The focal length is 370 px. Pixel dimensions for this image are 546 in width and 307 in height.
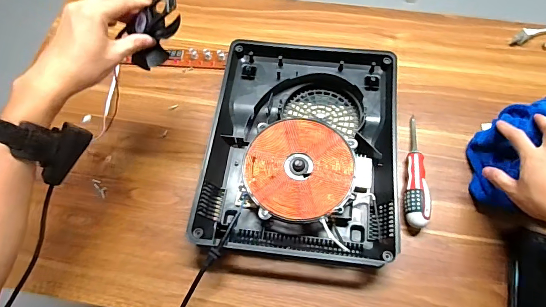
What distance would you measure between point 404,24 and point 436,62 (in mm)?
99

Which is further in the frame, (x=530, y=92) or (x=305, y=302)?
(x=530, y=92)

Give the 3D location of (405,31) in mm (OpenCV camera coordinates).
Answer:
(249, -231, 692)

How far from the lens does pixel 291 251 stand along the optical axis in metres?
0.505

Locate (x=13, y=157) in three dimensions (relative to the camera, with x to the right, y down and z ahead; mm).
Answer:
(-252, 4, 356)

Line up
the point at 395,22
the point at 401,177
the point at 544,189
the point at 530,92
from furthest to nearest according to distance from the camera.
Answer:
the point at 395,22 → the point at 530,92 → the point at 401,177 → the point at 544,189

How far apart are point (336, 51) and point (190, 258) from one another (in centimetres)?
40.7

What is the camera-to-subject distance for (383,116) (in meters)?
0.580

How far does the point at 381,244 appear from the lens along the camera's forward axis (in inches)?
19.38

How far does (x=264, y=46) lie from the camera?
2.045 feet

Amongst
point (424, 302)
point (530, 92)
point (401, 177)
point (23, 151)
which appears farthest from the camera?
point (530, 92)

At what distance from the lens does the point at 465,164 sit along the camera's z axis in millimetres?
568

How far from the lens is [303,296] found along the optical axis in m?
0.493

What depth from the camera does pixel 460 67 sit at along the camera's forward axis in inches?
25.95

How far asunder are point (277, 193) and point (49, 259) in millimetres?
345

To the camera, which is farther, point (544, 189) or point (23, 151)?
point (544, 189)

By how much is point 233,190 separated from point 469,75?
1.525 feet

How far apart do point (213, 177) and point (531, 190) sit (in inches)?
15.84

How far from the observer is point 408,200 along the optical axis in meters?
0.526

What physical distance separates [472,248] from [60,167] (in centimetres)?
54.2

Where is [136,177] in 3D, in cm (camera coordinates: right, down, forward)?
(-21.2, 3.7, 57.2)

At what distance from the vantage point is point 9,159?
0.355 m

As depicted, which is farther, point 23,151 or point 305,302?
point 305,302
